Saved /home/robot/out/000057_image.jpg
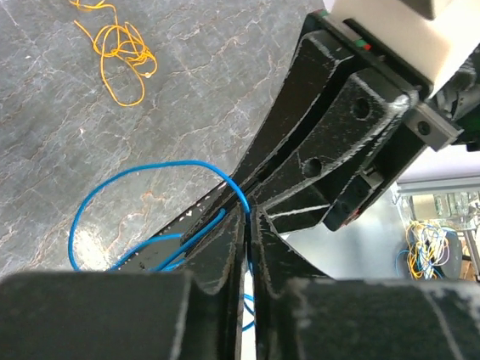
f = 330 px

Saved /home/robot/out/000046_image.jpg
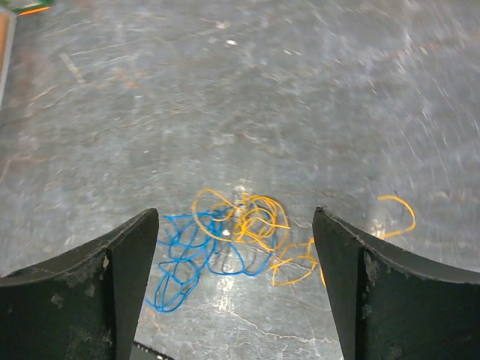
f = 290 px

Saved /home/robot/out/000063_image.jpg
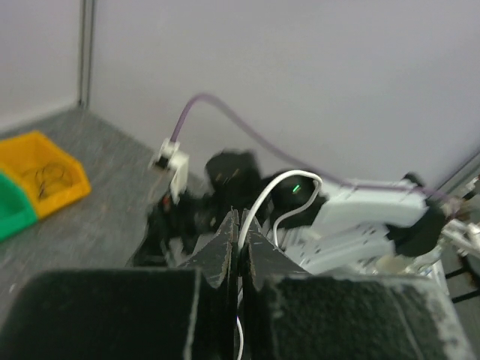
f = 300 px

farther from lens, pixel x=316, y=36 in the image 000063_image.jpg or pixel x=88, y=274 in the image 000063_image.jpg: pixel x=316, y=36 in the image 000063_image.jpg
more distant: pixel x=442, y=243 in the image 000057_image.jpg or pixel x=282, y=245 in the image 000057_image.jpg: pixel x=442, y=243 in the image 000057_image.jpg
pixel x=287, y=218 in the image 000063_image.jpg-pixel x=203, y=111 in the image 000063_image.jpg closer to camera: pixel x=287, y=218 in the image 000063_image.jpg
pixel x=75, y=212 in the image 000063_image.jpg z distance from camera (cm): 64
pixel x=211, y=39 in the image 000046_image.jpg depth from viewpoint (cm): 32
